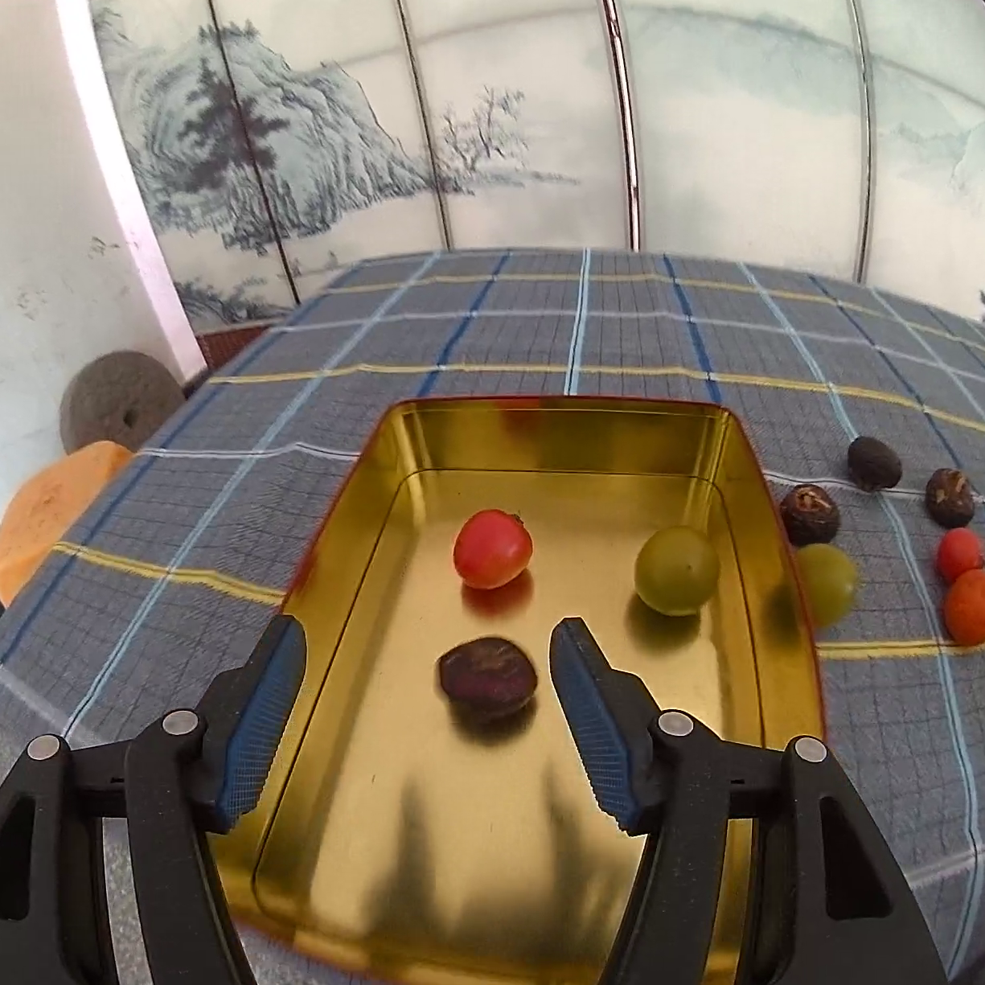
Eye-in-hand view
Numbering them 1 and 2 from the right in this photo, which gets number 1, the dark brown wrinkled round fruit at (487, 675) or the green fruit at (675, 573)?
the green fruit
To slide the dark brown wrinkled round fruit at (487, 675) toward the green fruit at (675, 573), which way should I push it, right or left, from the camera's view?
right
